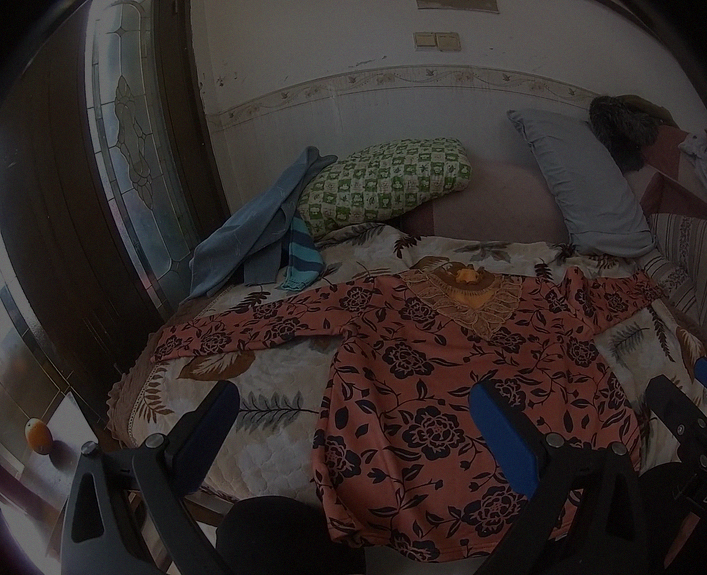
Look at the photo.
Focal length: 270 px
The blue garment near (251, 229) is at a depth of 0.64 m.
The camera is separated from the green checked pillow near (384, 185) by 0.69 m.
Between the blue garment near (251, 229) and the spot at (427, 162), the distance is 0.51 m.
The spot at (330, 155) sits 0.87 m from the camera.
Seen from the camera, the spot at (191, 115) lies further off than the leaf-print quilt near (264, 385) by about 0.46 m.
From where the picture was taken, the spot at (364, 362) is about 0.39 m away.
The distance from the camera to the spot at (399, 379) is 0.37 m.
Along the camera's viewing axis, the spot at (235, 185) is 1.23 m out.
